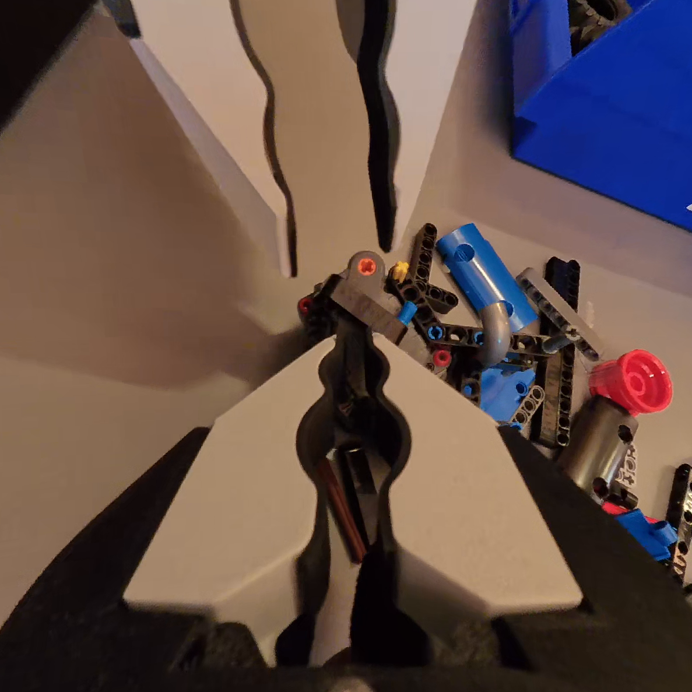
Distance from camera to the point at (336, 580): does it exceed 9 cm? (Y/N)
Y
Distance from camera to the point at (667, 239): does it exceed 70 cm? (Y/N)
N
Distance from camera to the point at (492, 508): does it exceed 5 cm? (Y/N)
Y
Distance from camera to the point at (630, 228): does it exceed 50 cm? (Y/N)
N
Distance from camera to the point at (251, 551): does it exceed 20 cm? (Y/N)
N
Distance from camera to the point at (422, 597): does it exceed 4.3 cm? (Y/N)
Y
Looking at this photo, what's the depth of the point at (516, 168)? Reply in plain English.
Depth: 27.1 cm.
